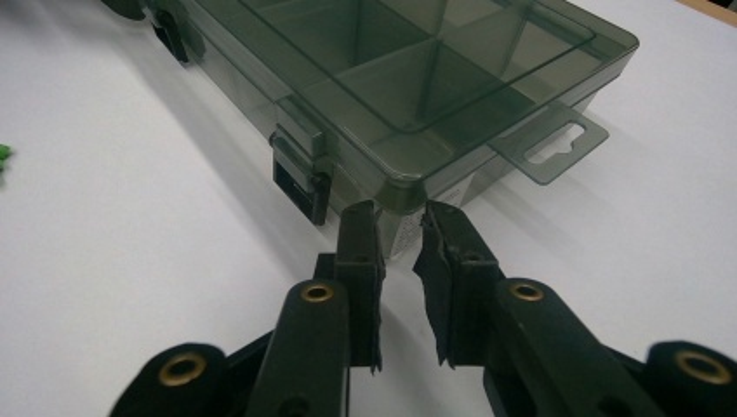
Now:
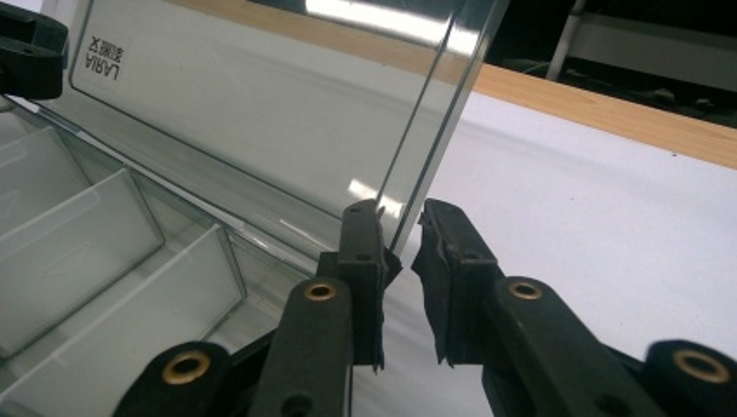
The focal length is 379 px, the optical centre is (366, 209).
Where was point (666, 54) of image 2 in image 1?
out of view
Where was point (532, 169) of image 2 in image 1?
[720, 63]
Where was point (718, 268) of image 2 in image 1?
out of view
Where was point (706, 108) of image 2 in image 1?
out of view
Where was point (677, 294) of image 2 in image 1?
out of view
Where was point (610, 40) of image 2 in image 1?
out of view
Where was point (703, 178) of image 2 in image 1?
out of view
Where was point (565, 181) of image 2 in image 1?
out of view
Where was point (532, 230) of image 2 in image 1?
[714, 99]
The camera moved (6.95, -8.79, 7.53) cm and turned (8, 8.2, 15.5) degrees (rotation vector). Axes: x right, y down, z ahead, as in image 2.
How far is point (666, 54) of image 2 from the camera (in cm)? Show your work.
Match in image 1: out of view, so can't triangulate
Depth by eye ≈ 124.8 cm
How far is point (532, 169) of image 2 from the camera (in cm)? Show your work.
Match in image 1: (720, 63)
Lens distortion: small
With the camera's turn undone = (720, 63) rotated by (-8, -8.2, -15.5) degrees = (580, 64)
Disparity in y = 64 − 169 = -105 px
Pixels from centre = 64 − 209 = -145 px
Depth = (focal length × move down − pixels from centre × move ahead) ÷ disparity = (379 × (-8.79) − (-145) × 7.53) ÷ (-105) = (-3331.41 − (-1091.85)) ÷ (-105) = -2239.56 ÷ (-105) = 21.3 cm
